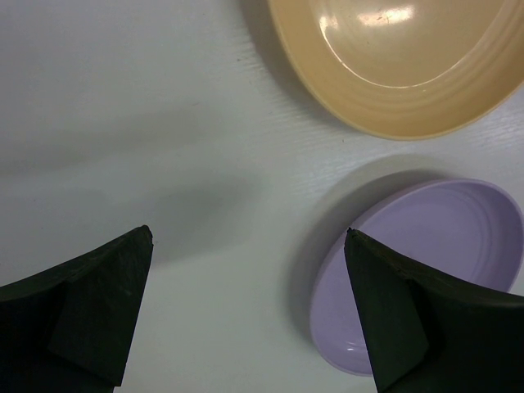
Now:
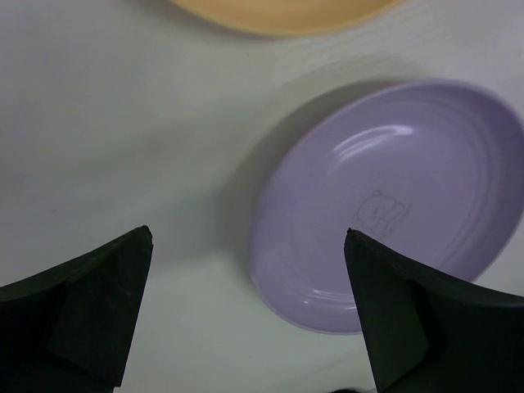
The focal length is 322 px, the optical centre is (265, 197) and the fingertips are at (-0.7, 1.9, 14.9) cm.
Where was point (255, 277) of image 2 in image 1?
[313, 332]
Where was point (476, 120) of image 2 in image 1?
[487, 210]
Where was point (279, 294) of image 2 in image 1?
[330, 342]
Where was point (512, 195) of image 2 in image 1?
[504, 271]
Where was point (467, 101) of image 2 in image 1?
[486, 196]
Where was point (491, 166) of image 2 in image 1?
[491, 246]
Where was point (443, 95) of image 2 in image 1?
[471, 190]
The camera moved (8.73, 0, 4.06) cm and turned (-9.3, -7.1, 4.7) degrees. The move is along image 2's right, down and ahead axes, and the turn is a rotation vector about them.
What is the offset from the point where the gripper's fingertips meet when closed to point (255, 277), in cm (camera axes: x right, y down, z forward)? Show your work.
Match in image 1: (313, 332)
Lens distortion: small
With the camera's turn undone = (313, 332) rotated by (9.3, 7.1, -4.7) degrees = (360, 271)
Shift in x = 360 - 255 = 105 px
Pixels from centre = 360 - 265 = 95 px
Depth = (focal length * move right - pixels from centre * move ahead) / shift = (322 * 8.73 - 95 * 4.06) / 105 = (2811.06 - 385.7) / 105 = 2425.36 / 105 = 23.1 cm
Right of the camera = (x - centre x) * depth / focal length = (255 - 265) * 23.1 / 322 = -0.7 cm
Down from the camera = (y - centre y) * depth / focal length = (277 - 197) * 23.1 / 322 = 5.7 cm
From the fingertips = (right, down, depth) - fingertips = (-0.7, 5.7, 23.1) - (-0.7, 1.9, 14.9) = (0.0, 3.8, 8.2) cm
Between the fingers? no
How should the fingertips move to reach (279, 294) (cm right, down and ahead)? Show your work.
Match in image 1: (330, 342)
Lens distortion: small
With the camera's turn undone = (330, 342) rotated by (9.3, 7.1, -4.7) degrees = (377, 280)
Shift in x = 377 - 279 = 98 px
Pixels from centre = 377 - 265 = 112 px
Depth = (focal length * move right - pixels from centre * move ahead) / shift = (322 * 8.73 - 112 * 4.06) / 98 = (2811.06 - 454.72) / 98 = 2356.34 / 98 = 24.0 cm
Right of the camera = (x - centre x) * depth / focal length = (279 - 265) * 24.0 / 322 = 1.0 cm
Down from the camera = (y - centre y) * depth / focal length = (294 - 197) * 24.0 / 322 = 7.2 cm
From the fingertips = (right, down, depth) - fingertips = (1.0, 7.2, 24.0) - (-0.7, 1.9, 14.9) = (1.7, 5.3, 9.1) cm
Between the fingers? no
